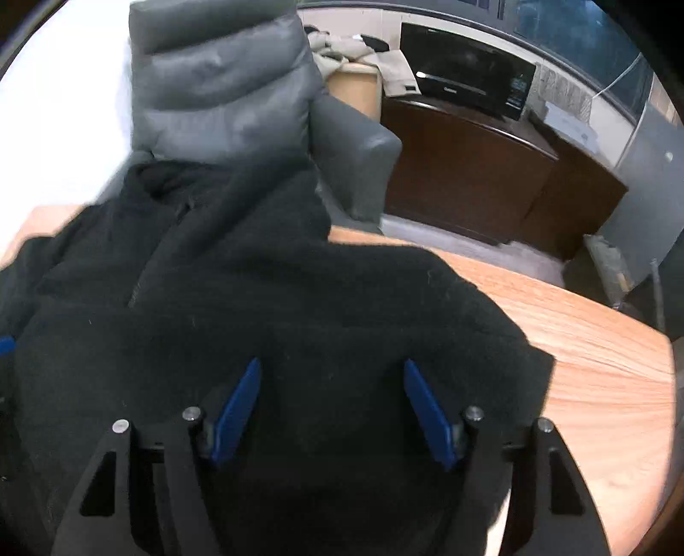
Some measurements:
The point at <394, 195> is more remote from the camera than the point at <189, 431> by 99 centimeters.
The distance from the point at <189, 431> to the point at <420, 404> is 8 centimeters.
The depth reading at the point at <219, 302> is 14 centimeters.
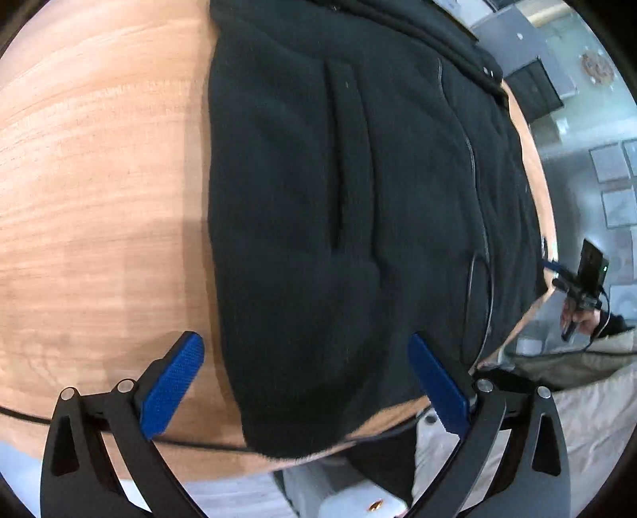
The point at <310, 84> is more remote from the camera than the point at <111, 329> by 4 centimeters.
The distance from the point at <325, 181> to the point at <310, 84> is 9 centimeters.
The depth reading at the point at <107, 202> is 12 centimeters.
